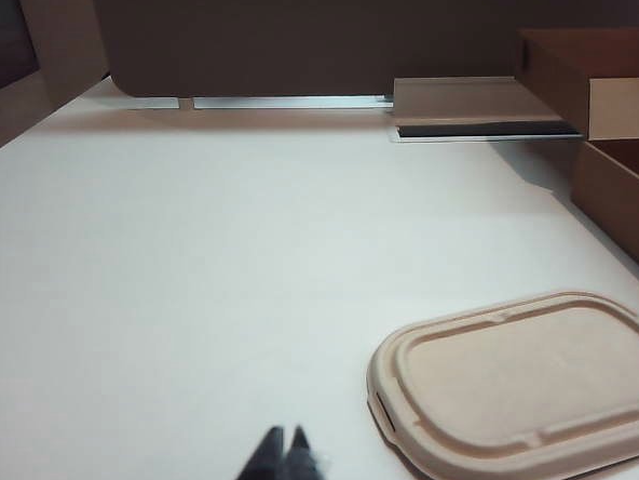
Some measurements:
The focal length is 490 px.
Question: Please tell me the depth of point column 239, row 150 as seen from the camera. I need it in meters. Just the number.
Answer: 0.637

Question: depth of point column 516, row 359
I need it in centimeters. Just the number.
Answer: 28.7

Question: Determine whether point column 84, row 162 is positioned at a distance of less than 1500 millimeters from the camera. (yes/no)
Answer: yes

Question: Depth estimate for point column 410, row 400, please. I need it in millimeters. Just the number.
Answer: 262

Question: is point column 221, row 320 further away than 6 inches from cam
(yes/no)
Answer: yes

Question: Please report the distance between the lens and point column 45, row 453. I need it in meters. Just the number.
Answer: 0.261

